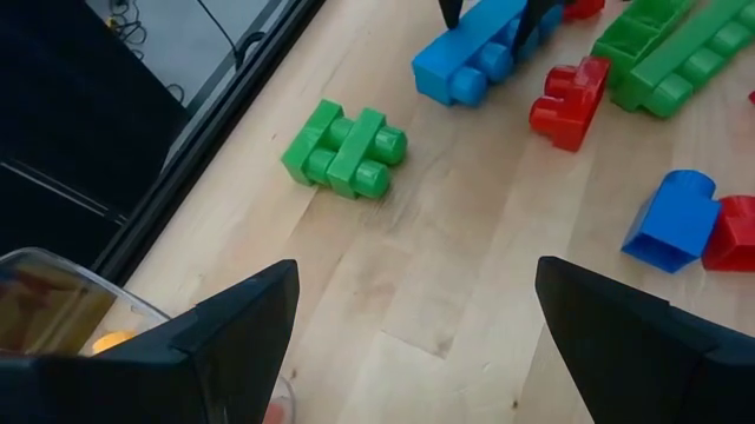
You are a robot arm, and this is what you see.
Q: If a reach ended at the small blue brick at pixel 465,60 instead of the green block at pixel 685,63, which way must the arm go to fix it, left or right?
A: right
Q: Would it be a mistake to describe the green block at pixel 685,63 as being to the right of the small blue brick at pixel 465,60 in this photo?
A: no
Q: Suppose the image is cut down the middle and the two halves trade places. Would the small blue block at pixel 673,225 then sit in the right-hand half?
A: no
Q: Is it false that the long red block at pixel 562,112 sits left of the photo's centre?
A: yes
